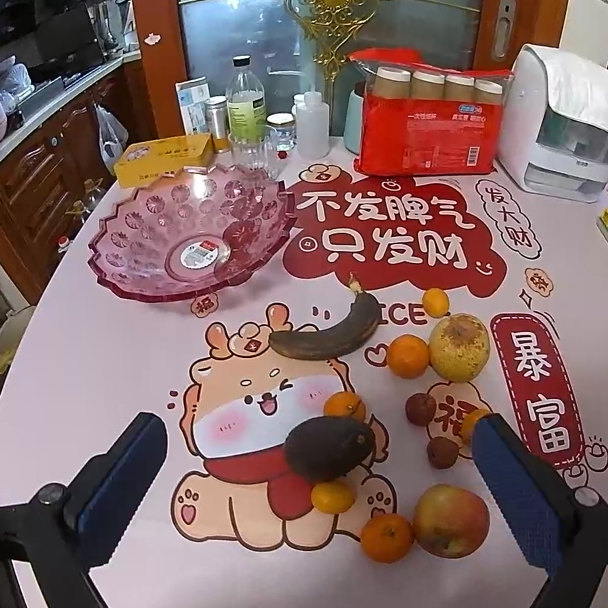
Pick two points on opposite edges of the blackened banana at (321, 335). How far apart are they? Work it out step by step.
True size ≈ 12.0 cm
Edge pixels: (290, 357), (377, 298)
Size in the image = √((377 - 290)² + (357 - 298)²) = 105 px
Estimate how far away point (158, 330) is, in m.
0.413
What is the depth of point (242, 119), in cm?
59.8
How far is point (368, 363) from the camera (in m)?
0.389
